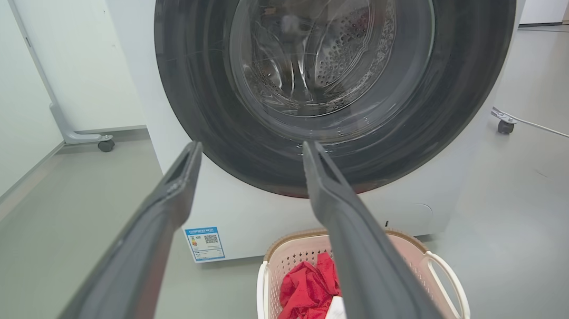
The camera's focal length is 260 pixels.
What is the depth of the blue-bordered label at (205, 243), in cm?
60.7
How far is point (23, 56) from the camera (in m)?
0.947
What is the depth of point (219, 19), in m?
0.335
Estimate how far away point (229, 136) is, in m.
0.415
